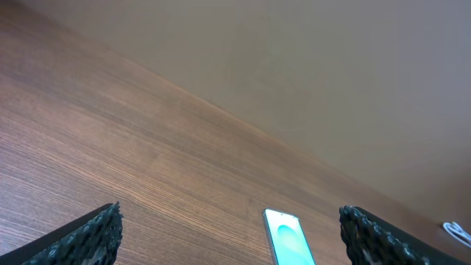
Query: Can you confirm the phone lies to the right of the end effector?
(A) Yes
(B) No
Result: A
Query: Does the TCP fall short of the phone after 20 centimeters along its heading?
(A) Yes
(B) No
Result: B
